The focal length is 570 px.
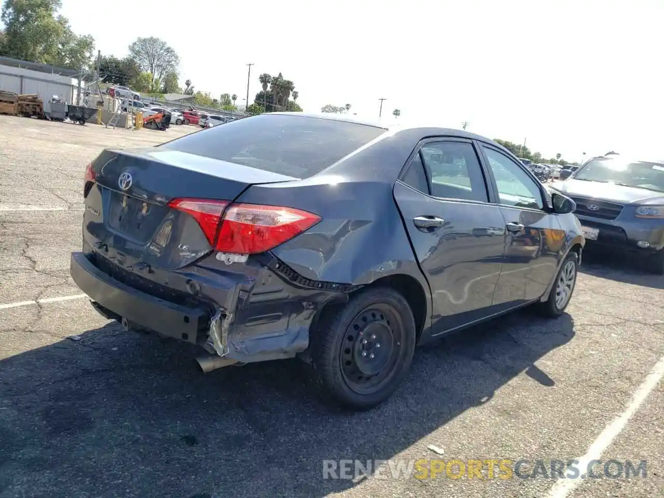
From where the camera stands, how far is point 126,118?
35.7m

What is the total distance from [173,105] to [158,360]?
256 ft

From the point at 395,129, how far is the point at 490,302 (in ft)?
5.00

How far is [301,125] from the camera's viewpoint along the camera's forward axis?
3.84 m

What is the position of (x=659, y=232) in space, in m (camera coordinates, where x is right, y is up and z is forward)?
(4.70, 0.23, 8.20)

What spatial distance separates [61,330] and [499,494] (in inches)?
120

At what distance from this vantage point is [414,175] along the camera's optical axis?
353 centimetres

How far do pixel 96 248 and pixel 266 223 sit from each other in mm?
1228

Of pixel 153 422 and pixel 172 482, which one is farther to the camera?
pixel 153 422

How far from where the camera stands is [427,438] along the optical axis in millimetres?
3230

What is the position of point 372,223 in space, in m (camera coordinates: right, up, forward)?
(0.22, 0.14, 3.12)

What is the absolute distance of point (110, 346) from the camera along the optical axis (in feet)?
12.7

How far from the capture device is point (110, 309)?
313cm

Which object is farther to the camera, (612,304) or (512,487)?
(612,304)

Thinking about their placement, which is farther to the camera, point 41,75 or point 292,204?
point 41,75

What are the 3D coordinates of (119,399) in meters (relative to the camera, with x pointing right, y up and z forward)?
(-1.19, -0.85, 3.20)

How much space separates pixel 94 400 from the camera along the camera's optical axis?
3.16 m

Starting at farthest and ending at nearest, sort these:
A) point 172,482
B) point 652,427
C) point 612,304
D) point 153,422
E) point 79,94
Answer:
point 79,94, point 612,304, point 652,427, point 153,422, point 172,482

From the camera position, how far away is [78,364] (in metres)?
3.54

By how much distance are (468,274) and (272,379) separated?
1486 mm

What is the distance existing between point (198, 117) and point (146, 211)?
56.3 meters

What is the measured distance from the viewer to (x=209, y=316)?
106 inches

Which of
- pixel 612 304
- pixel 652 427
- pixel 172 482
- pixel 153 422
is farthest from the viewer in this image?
pixel 612 304
